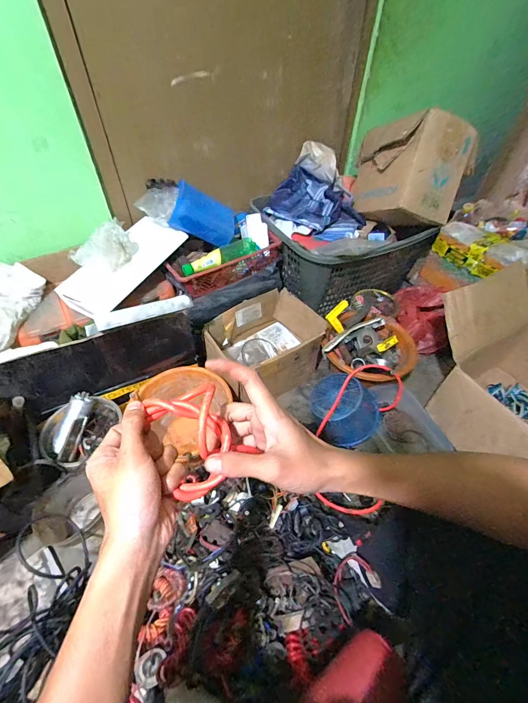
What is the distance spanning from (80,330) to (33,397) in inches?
7.04

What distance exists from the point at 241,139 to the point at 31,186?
57.3cm

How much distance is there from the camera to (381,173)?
3.203 feet

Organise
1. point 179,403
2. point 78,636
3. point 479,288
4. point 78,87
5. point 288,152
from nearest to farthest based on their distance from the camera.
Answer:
point 78,636
point 179,403
point 78,87
point 479,288
point 288,152

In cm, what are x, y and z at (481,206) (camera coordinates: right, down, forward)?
(76.1, -50.6, 114.0)

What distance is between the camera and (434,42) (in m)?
1.218

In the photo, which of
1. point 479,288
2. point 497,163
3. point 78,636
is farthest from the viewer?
point 497,163

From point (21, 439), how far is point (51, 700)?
631mm

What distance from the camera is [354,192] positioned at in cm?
110.4

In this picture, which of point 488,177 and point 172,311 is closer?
point 172,311

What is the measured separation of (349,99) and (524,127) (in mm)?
722

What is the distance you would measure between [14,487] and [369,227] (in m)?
1.162

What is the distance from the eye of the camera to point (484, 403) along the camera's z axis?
74.7 centimetres

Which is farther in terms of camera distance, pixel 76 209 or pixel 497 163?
pixel 497 163

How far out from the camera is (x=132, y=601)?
243 millimetres

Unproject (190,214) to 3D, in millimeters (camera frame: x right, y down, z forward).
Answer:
(-199, -369, 875)

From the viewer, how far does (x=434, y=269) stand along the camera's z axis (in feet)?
3.477

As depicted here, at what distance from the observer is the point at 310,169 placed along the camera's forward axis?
1.068 meters

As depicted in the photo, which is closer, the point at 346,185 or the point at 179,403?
the point at 179,403

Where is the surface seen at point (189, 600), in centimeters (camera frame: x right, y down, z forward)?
(-14.3, 47.8, 62.6)

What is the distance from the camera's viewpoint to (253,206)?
1.047 meters

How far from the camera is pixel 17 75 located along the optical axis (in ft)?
2.149

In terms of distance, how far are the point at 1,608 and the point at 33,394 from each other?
0.423 m
